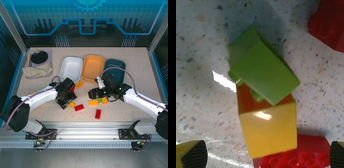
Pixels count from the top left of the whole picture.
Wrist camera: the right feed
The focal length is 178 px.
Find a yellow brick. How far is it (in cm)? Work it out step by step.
Position in the image: (268, 131)
Edge pixels: (240, 122), (296, 117)
Size in the image = √((296 - 240)² + (122 - 117)²) = 56 px
Physical size ≈ 3.2 cm
Depth = focal length × physical size / size in the image = 178 × 3.2 / 56 = 10.2 cm
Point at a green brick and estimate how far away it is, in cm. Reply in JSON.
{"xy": [263, 69], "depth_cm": 8.1}
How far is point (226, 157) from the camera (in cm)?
15.4
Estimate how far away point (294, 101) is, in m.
0.096
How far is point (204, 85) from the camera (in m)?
0.115
